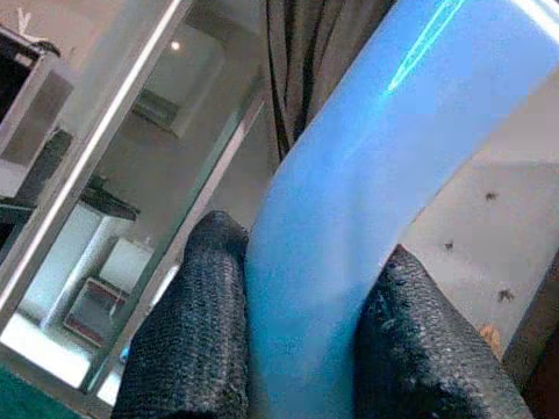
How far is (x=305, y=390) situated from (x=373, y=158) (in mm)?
37

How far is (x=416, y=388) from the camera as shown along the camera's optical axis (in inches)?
2.28

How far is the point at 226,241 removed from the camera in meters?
0.081

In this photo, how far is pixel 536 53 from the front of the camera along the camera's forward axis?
0.070 meters

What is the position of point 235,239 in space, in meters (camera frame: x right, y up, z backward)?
(-0.008, -0.005, -0.083)

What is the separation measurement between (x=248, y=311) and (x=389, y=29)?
0.159ft

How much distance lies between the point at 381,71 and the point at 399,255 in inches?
1.19

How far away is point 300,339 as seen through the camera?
0.235 ft

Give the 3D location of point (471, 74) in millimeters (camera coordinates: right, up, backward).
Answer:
(27, 19, -69)

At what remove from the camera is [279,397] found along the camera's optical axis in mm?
74

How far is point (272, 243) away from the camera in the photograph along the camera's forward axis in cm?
7.2

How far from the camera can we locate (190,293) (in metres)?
0.066

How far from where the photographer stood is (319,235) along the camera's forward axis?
0.227 feet

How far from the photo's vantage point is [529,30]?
7.0 centimetres

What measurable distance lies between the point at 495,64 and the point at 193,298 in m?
0.055

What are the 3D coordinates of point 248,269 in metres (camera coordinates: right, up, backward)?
(-0.005, -0.010, -0.075)

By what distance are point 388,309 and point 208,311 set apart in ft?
0.086
